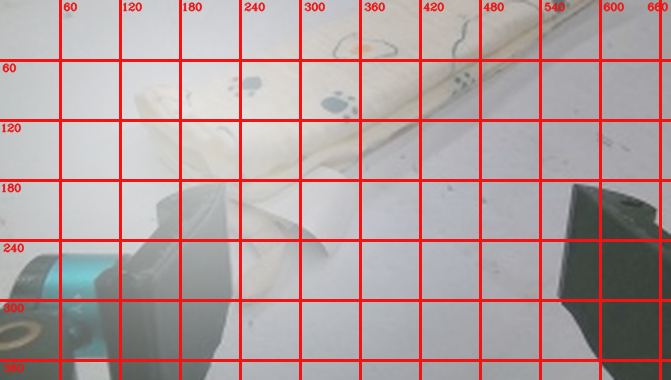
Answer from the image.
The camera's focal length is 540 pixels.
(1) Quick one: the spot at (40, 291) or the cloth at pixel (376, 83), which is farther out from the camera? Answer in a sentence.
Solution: When the cloth at pixel (376, 83) and the spot at (40, 291) are compared by camera distance, the farther is the cloth at pixel (376, 83).
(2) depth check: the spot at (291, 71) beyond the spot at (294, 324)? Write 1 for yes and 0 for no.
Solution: 1
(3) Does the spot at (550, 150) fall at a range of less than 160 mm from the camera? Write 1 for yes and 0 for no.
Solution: 0
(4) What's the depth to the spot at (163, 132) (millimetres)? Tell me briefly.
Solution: The scene depth at the spot at (163, 132) is 211 mm.
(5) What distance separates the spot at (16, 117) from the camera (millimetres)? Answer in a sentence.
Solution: Measured from the camera, the spot at (16, 117) is 242 mm away.
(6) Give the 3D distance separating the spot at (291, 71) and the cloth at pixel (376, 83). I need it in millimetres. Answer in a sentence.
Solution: The spot at (291, 71) and the cloth at pixel (376, 83) are 39 mm apart.
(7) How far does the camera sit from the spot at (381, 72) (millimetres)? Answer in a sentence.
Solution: The camera sees the spot at (381, 72) at a depth of 230 mm.
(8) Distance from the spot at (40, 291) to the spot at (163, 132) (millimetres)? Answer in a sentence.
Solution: distance from the spot at (163, 132) to the spot at (40, 291) is roughly 141 mm
